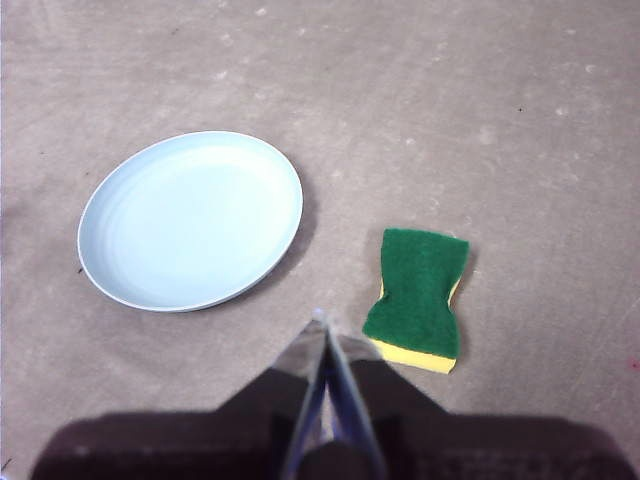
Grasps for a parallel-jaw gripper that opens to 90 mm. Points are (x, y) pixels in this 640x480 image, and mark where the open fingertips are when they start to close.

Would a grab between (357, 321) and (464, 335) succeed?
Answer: Yes

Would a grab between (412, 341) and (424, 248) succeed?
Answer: No

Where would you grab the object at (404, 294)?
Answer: [[365, 292], [464, 312]]

